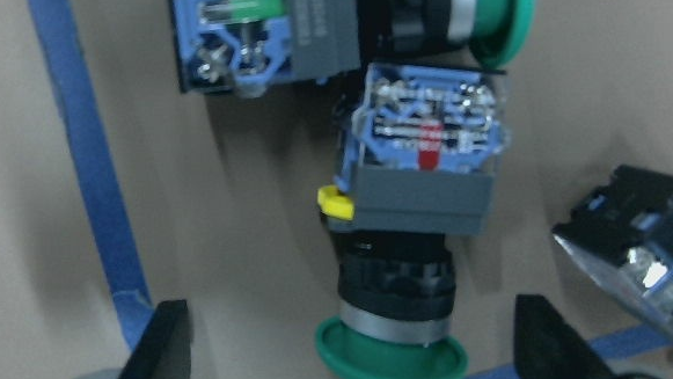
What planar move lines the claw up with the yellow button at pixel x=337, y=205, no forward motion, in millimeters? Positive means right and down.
(-5, -41)
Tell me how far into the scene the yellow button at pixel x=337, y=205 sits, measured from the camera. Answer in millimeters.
126
